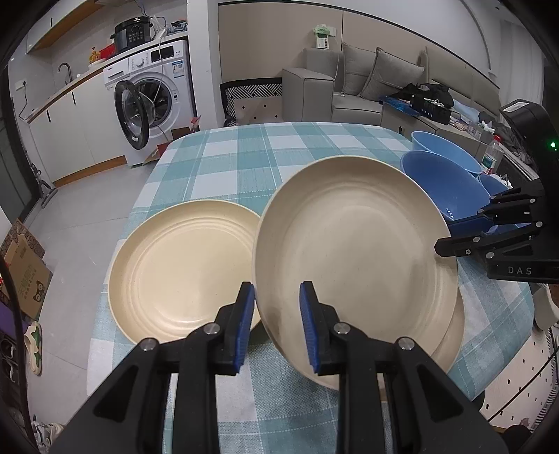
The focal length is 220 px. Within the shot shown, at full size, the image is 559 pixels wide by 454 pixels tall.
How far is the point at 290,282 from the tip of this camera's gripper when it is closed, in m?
0.027

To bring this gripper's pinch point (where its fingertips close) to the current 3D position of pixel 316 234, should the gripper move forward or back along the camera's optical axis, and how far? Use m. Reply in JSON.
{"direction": "forward", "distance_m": 0.046}

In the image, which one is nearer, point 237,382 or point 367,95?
point 237,382

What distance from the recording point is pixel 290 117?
1.394 m

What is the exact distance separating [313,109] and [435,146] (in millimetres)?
887

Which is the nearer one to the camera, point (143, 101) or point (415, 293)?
point (415, 293)

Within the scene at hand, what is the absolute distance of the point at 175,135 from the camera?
1219 millimetres

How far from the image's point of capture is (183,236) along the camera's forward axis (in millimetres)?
253

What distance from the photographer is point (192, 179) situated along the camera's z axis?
0.360 m

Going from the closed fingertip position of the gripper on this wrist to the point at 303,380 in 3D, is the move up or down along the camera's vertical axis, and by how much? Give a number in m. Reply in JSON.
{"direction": "down", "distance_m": 0.093}

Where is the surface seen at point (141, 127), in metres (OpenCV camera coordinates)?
(-0.740, -0.569, 0.888)

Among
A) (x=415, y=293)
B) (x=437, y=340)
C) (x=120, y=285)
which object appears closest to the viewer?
(x=437, y=340)

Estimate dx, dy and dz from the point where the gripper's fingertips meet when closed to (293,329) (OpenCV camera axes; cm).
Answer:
(1.1, 3.1, 0.5)

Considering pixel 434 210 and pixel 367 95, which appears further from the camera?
pixel 367 95

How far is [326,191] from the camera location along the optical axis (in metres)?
0.190

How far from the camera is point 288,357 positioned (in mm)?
120

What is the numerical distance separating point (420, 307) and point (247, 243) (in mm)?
197

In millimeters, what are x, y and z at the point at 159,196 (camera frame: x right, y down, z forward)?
(-205, -63, 328)

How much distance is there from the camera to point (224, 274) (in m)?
0.222

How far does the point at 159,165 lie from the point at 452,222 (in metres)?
0.516

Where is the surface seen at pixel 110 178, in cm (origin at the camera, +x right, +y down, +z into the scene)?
(-132.3, -42.2, 126.9)

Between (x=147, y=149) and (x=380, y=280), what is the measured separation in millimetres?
1609

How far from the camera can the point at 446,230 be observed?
0.545 ft

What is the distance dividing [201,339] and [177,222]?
0.226 meters

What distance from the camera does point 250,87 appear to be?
5.027ft

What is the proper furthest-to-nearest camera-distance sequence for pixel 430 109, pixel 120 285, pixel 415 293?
pixel 430 109, pixel 120 285, pixel 415 293
